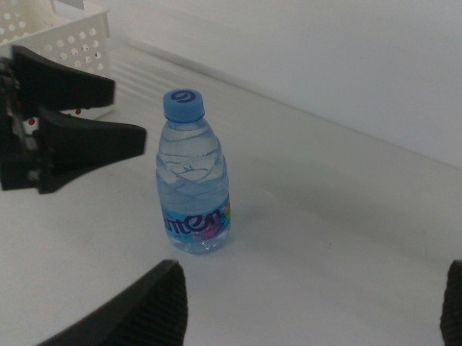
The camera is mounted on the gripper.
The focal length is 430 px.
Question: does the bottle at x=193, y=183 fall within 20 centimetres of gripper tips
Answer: no

